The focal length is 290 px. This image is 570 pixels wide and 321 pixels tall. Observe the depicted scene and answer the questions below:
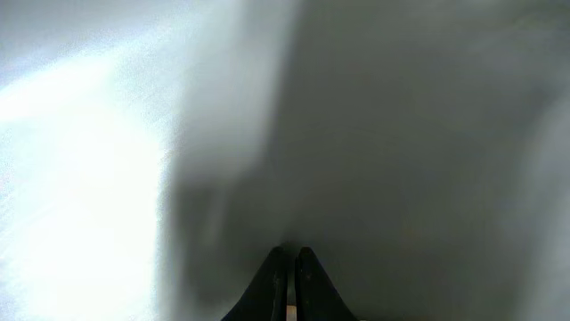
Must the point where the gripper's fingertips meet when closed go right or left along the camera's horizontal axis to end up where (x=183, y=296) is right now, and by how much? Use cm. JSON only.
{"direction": "left", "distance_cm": 3.3}

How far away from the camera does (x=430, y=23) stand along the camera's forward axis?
94 millimetres

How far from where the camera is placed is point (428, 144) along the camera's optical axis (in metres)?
0.100

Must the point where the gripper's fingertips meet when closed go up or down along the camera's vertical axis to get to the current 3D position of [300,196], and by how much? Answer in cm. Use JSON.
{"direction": "up", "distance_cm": 2.2}

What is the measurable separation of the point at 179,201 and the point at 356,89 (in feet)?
0.220

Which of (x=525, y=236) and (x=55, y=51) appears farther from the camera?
(x=525, y=236)

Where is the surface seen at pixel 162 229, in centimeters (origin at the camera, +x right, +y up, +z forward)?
(-4.0, -2.2, 9.2)

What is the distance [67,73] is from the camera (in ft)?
0.279

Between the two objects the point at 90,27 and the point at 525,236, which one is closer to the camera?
the point at 90,27

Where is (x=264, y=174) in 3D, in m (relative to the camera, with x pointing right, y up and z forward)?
(-0.007, -0.004, 0.093)

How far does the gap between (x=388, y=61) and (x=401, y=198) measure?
4.6cm

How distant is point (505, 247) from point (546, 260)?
0.018m

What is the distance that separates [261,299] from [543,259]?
0.369 ft

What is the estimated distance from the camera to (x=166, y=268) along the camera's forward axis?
0.094m

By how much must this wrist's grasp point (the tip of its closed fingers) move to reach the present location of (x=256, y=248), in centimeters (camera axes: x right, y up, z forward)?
(-0.9, 0.5, 0.1)

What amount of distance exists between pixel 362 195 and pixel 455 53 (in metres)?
0.058

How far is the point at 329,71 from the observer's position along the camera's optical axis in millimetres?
92

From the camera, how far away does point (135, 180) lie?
0.089 meters

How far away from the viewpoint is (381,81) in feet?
0.310

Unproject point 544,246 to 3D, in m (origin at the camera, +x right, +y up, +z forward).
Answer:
(0.099, -0.033, 0.110)

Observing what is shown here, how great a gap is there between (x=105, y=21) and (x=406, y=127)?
100mm

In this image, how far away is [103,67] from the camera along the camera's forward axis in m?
0.085

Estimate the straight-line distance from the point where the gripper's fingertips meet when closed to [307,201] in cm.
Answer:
2.1

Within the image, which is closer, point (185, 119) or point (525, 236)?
point (185, 119)

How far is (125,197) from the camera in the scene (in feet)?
0.294
